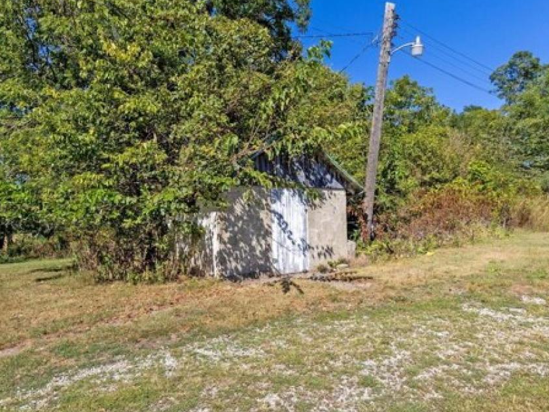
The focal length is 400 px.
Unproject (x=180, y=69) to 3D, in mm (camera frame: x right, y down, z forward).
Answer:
(-1908, -2775, 7955)

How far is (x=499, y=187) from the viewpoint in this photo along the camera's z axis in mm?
17076

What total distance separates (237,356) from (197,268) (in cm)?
480

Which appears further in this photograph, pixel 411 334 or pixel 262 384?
pixel 411 334

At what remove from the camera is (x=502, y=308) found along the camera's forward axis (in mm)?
5781

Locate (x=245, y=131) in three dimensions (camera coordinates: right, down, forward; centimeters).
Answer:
(-62, -153, 816)

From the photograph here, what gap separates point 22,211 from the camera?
290 inches

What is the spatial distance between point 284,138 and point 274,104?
0.62 m

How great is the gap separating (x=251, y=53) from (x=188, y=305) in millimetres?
5360

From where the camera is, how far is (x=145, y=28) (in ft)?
24.5

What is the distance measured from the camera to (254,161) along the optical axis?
29.6 ft

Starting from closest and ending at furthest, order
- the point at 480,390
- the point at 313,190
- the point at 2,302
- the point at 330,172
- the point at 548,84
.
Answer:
the point at 480,390
the point at 2,302
the point at 313,190
the point at 330,172
the point at 548,84

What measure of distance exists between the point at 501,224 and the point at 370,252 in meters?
8.30

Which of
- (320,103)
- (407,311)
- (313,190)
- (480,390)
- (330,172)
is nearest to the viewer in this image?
(480,390)

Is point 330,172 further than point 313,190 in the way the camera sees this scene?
Yes

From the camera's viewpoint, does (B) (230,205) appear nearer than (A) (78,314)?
No

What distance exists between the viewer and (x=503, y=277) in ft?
25.6

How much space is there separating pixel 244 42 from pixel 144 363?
21.8 ft

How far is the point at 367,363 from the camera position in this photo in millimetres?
3912

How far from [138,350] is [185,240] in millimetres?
4544

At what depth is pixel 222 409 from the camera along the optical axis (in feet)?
9.99

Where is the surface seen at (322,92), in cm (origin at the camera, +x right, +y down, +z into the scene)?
(187, -445, 1567)

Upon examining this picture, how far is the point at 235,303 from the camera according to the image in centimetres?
642
